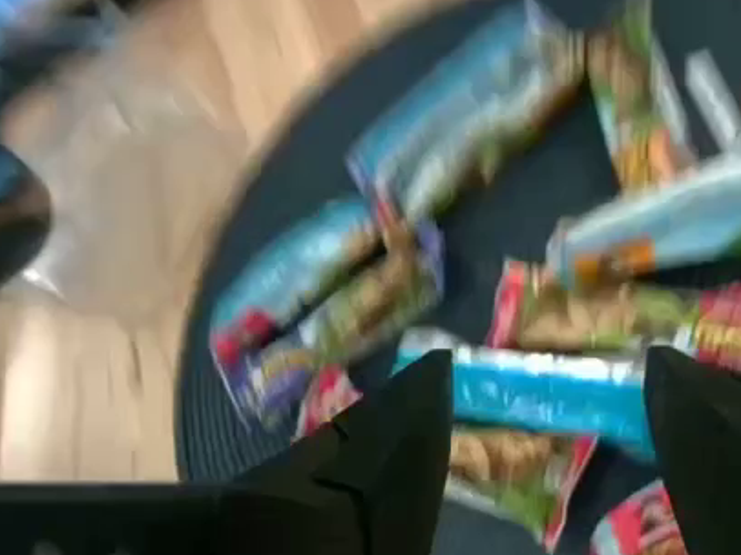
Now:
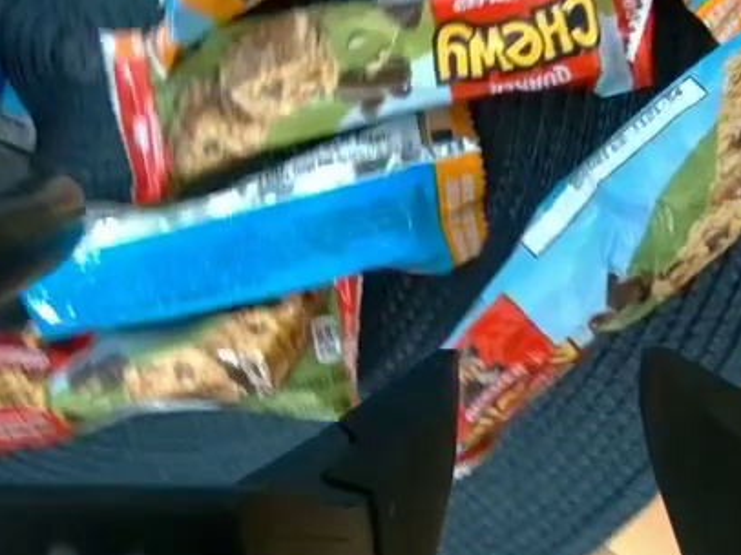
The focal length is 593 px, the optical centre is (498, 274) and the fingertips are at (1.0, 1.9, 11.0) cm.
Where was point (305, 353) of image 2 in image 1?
[539, 474]
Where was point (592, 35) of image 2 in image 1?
out of view
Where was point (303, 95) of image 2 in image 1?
[610, 325]
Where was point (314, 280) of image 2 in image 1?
[565, 430]
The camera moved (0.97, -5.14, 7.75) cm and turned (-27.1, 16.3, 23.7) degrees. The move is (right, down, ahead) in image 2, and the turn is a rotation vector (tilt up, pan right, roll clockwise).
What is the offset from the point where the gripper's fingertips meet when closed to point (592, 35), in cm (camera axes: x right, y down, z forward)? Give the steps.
Match in image 1: out of view, so can't triangulate
Estimated depth ≈ 11.9 cm
Right of the camera = (x − centre x) × depth / focal length = (592 − 498) × 11.9 / 593 = 1.9 cm
Down from the camera = (y − centre y) × depth / focal length = (35 − 274) × 11.9 / 593 = -4.8 cm
Offset = (right, down, depth) − fingertips = (1.9, -4.8, 11.9) − (1.0, 1.9, 11.0) = (0.9, -6.7, 0.9) cm
Between the fingers? no
